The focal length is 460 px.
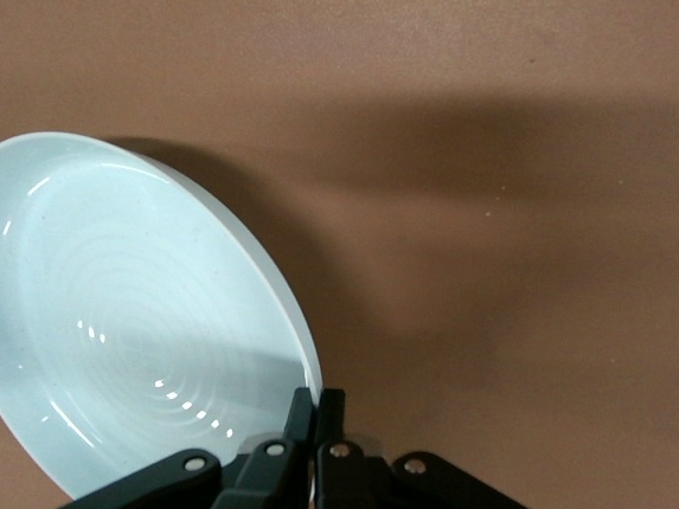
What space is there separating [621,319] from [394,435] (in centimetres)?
10.7

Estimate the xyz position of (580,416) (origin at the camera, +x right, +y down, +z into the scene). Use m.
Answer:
(0.098, 0.066, 0.182)

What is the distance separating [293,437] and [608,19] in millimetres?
150

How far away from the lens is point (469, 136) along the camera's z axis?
0.151 meters

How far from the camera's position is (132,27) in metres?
0.163

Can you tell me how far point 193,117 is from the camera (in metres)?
0.171

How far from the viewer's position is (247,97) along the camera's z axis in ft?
0.536

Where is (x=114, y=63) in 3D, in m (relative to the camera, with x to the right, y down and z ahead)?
(-0.083, -0.071, 0.170)

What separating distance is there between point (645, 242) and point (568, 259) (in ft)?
0.081

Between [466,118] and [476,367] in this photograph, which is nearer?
[466,118]

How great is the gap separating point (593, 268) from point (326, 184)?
10.0 cm

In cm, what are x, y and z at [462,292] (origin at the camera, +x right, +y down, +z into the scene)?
(4.7, 1.5, 17.4)

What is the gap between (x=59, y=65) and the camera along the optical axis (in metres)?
0.175

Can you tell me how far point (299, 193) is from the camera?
0.568 feet

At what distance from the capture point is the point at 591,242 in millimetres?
155

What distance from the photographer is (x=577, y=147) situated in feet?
0.475

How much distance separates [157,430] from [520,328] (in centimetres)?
17.5

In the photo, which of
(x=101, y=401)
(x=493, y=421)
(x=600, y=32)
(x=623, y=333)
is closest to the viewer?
(x=600, y=32)

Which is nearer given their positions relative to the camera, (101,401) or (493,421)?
(493,421)

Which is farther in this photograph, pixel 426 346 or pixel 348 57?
pixel 426 346

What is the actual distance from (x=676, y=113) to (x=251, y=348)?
169mm

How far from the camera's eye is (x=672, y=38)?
0.419ft

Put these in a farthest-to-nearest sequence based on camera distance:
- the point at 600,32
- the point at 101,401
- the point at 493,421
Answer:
the point at 101,401
the point at 493,421
the point at 600,32
